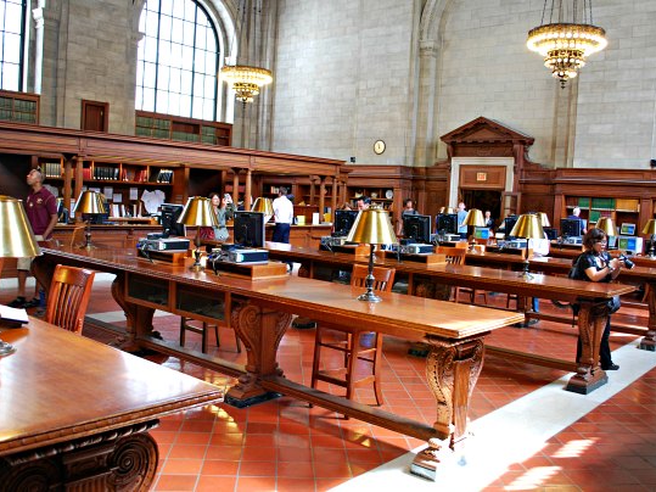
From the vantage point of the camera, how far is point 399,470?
356cm

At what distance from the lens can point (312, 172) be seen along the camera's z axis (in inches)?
591

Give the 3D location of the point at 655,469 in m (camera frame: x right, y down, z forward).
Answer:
(1.86, 1.27, 3.78)

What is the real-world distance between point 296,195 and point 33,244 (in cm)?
1498

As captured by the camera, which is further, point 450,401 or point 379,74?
point 379,74

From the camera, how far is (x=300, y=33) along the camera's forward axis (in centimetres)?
1828

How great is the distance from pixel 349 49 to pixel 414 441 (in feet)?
48.2

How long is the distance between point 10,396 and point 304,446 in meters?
2.14

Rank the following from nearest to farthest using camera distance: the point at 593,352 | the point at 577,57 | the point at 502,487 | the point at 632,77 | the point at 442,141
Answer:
the point at 502,487
the point at 593,352
the point at 577,57
the point at 632,77
the point at 442,141

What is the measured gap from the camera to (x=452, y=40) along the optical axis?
15799mm

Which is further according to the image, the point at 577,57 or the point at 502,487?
the point at 577,57

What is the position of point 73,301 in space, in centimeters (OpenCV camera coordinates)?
(-131, 28, 339)

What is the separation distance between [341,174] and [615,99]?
622 cm

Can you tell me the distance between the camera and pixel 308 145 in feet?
59.3

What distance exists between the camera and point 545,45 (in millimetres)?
10937

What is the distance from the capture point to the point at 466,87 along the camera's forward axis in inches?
610

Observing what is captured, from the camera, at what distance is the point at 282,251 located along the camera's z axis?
24.7 feet

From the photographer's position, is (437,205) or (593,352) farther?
(437,205)

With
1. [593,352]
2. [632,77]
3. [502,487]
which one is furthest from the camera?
[632,77]

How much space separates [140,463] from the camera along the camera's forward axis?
83.5 inches

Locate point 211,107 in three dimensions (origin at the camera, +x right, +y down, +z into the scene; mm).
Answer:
(-3205, -3789, 18083)

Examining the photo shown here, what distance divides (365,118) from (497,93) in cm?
337

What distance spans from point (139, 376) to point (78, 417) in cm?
40
